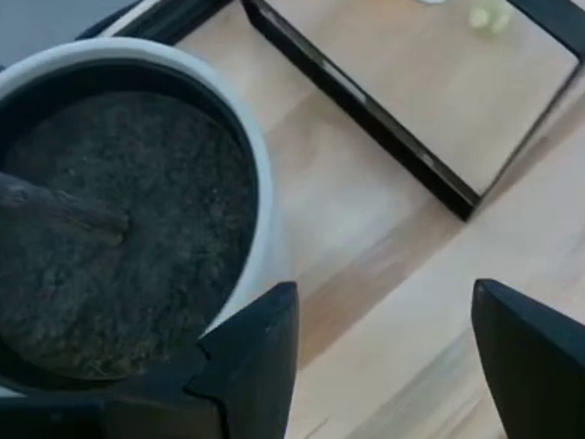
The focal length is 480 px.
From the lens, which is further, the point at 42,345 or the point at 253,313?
the point at 42,345

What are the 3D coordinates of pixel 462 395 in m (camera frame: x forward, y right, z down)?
(0.260, 0.095, 0.098)

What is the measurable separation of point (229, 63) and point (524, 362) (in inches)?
11.84

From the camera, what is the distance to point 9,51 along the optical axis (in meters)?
1.47

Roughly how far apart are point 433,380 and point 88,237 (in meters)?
0.19

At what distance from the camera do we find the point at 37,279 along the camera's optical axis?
0.19m

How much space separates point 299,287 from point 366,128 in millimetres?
107

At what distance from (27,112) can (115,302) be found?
0.08 metres

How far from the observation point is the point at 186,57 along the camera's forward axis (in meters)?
0.18

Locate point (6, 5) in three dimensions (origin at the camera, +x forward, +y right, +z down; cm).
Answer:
(151.4, -84.5, -63.8)

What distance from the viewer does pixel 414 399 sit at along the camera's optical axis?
264mm

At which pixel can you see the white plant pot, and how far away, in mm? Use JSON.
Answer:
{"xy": [84, 215], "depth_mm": 167}

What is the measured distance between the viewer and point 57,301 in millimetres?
188

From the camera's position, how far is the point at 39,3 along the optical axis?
4.900 feet

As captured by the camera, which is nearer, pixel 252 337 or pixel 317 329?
pixel 252 337

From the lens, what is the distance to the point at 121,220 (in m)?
0.18

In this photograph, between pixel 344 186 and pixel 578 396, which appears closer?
pixel 578 396

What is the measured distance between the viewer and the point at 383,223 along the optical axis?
29.1cm
